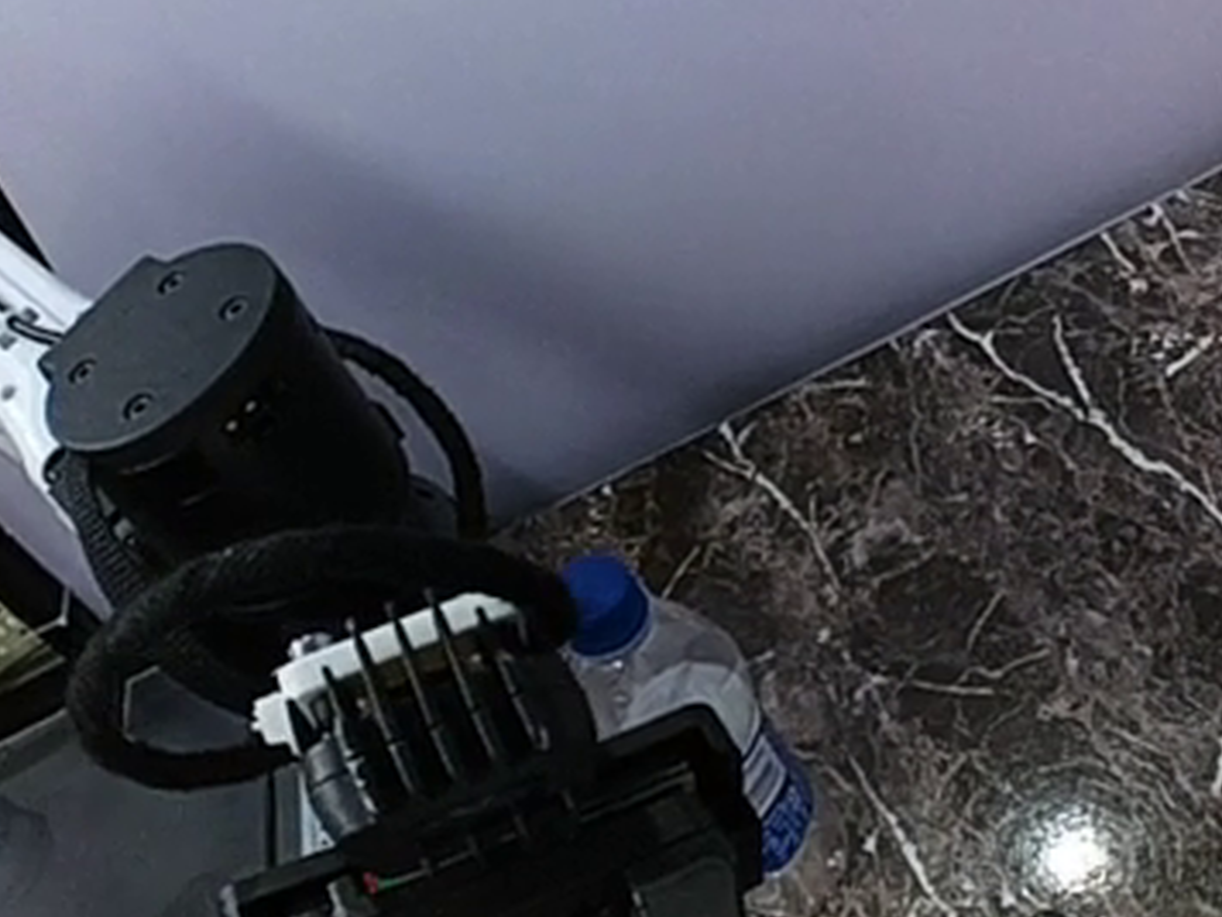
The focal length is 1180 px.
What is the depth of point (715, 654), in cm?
39.4
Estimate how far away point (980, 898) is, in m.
0.47
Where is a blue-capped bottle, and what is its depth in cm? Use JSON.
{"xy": [650, 661], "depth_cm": 37.4}
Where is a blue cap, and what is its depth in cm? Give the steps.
Position in the image: (612, 602)
Edges: (602, 554), (612, 653)
Size in pixels = √((612 − 602)² + (653 − 554)²) = 100 px
Actual size ≈ 3.1 cm
Distance from the camera = focal length × actual size ÷ size in pixels = 1180 × 3.1 ÷ 100 = 36.6 cm
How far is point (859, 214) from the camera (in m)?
0.73
